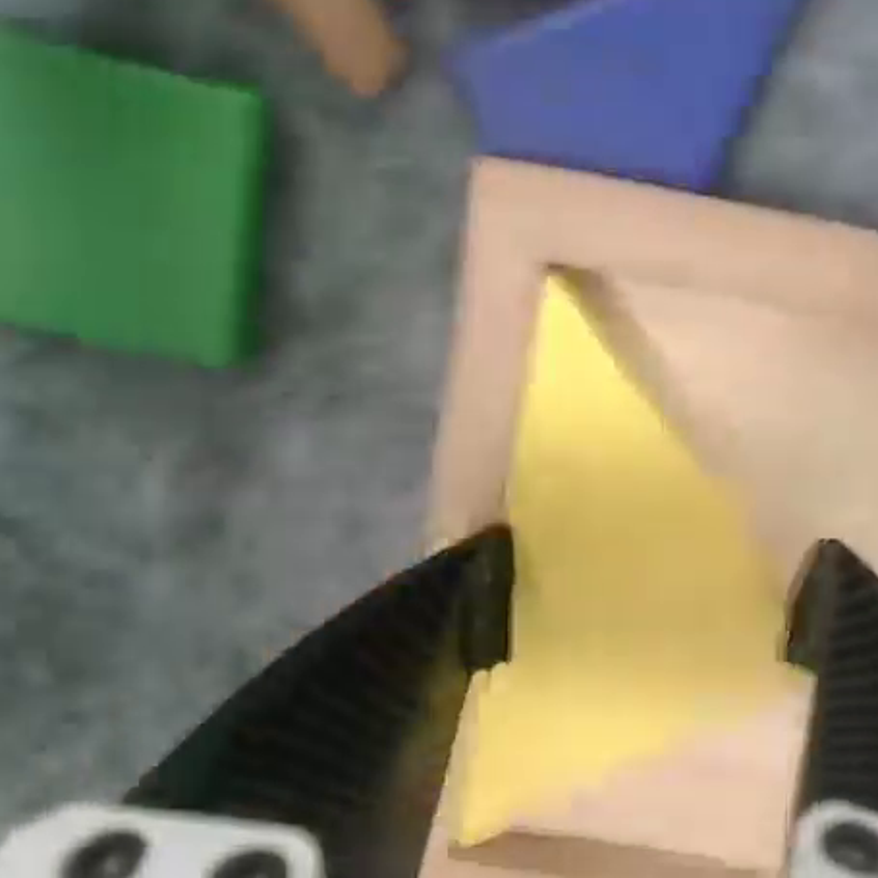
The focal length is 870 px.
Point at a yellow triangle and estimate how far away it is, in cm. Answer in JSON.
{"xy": [649, 612], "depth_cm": 13.9}
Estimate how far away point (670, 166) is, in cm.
11.9
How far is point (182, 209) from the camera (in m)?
0.119
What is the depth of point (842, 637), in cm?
10.2
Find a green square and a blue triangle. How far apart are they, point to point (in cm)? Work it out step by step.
Green square: at (109, 174), depth ≈ 11.7 cm
Blue triangle: at (631, 82), depth ≈ 11.6 cm
Difference across the image ≈ 7.0 cm
Depth difference = 11.7 - 11.6 = 0.1 cm
Distance = sqrt(difference across the image^2 + depth difference^2) = sqrt(7.0^2 + 0.1^2) = 7.0 cm
